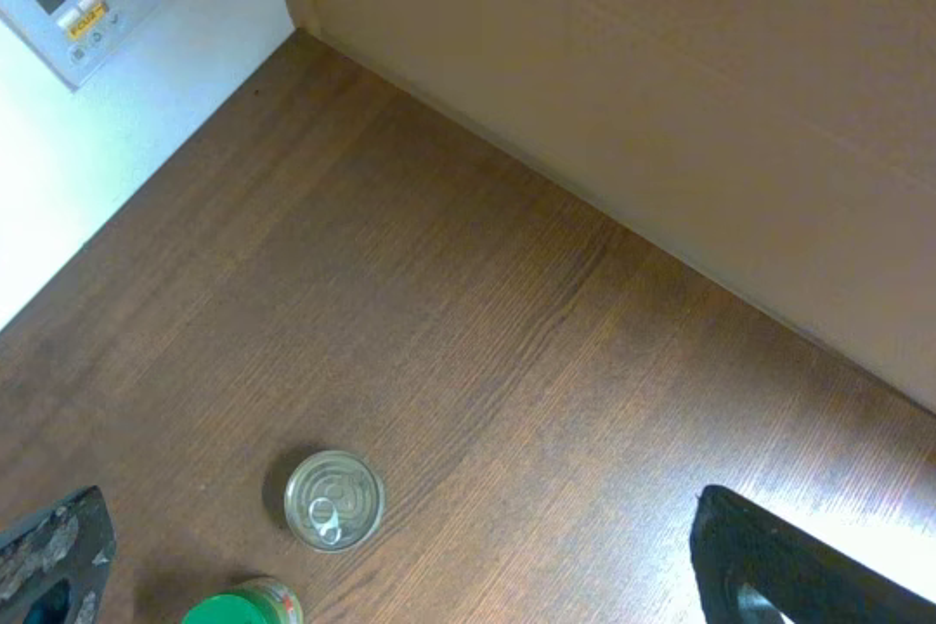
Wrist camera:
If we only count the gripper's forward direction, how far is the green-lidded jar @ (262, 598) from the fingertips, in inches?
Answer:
7.7 in
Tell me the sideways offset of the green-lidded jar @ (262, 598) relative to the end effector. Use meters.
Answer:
left 0.100 m
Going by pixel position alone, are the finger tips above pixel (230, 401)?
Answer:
no
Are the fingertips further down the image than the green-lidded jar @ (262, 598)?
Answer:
no
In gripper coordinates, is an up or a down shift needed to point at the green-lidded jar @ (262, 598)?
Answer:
down
